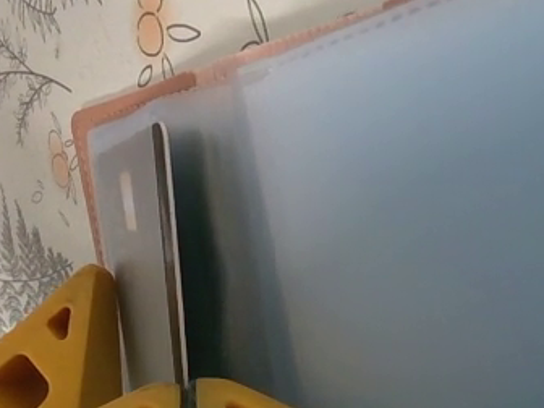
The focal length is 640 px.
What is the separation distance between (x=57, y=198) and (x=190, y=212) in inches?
2.93

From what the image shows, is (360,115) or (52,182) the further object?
(52,182)

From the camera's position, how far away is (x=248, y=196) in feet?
0.355

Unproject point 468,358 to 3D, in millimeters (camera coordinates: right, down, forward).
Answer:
(24, 19, 84)

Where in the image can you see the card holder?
(153, 112)

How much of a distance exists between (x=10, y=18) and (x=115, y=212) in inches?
3.04

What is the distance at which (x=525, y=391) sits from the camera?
0.081m

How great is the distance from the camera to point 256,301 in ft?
0.362

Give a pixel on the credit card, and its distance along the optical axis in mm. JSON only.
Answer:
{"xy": [136, 258], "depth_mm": 134}

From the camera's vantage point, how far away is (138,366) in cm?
13.9

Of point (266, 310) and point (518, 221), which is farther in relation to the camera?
point (266, 310)

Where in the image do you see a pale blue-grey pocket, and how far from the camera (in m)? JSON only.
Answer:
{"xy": [444, 201], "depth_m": 0.082}

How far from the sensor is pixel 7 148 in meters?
0.199

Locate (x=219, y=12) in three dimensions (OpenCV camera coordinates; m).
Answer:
(-0.009, -0.034, 0.111)

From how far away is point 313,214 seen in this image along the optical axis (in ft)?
0.320

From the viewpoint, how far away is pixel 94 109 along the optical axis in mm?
150

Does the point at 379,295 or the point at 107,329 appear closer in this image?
the point at 379,295

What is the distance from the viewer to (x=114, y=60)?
0.140 meters

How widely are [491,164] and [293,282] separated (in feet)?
0.123
